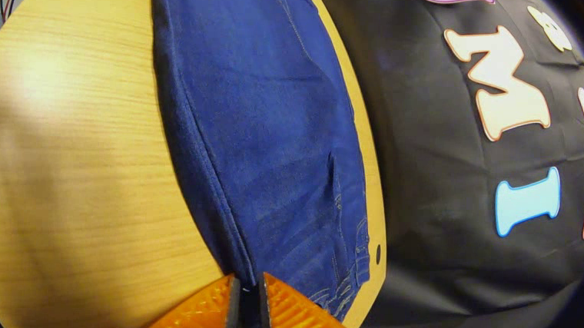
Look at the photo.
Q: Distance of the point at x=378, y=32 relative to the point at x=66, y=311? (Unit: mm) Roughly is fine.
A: About 879 mm, straight-line.
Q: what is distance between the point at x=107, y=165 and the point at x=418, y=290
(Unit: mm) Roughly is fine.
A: roughly 875 mm
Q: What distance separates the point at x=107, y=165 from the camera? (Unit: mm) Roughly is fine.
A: Approximately 73 mm.
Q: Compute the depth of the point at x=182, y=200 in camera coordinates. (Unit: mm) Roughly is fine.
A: About 103 mm from the camera.
